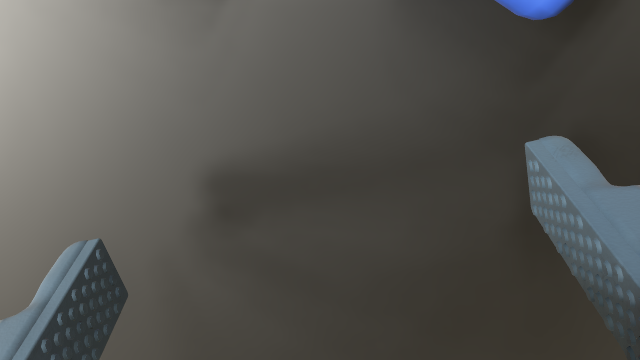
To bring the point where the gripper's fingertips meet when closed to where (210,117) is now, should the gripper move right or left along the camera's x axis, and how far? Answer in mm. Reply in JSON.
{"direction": "left", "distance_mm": 31}

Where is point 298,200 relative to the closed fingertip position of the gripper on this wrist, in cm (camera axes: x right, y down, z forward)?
(-0.5, -0.5, 3.2)

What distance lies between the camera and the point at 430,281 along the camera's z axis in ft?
0.661

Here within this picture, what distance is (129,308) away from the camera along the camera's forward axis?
20.6 cm

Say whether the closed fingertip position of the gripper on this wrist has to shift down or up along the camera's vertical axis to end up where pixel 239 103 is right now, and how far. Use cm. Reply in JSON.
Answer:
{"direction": "up", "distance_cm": 3.4}

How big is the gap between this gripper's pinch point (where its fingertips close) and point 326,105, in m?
0.038

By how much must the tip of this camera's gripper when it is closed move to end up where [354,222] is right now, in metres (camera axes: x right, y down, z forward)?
(0.013, 0.002, 0.036)

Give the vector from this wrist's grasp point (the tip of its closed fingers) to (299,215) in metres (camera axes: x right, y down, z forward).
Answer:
(-0.005, 0.000, 0.035)

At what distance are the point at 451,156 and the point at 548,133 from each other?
0.097 ft

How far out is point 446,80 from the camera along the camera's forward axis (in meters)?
0.169

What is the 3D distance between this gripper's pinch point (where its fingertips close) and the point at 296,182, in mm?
32

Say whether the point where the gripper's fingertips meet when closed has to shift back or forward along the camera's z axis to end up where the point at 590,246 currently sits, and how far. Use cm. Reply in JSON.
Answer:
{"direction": "back", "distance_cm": 4.4}

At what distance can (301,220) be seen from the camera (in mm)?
190

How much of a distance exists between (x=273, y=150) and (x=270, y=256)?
3.9cm

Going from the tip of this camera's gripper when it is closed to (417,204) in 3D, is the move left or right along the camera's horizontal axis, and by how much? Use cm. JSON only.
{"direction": "right", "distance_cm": 3.3}

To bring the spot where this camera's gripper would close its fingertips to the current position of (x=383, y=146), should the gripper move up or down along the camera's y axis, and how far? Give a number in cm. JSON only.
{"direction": "up", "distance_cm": 2.1}

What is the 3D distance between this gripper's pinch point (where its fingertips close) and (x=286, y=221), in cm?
3.7

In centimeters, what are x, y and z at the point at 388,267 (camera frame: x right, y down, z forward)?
(2.3, 3.0, 19.9)

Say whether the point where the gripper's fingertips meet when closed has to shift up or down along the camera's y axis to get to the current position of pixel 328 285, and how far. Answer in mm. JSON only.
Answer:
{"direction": "down", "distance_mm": 25}

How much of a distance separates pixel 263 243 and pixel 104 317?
0.060 meters
